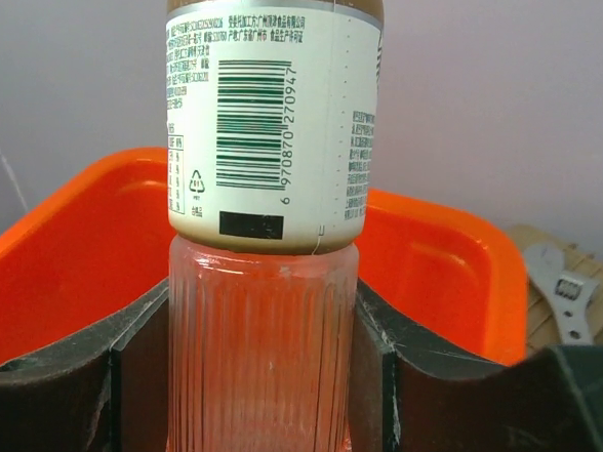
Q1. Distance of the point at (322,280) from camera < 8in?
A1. yes

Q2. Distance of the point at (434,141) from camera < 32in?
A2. yes

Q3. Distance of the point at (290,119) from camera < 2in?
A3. no

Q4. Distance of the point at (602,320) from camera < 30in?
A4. yes

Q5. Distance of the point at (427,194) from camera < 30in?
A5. yes

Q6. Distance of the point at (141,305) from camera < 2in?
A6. no

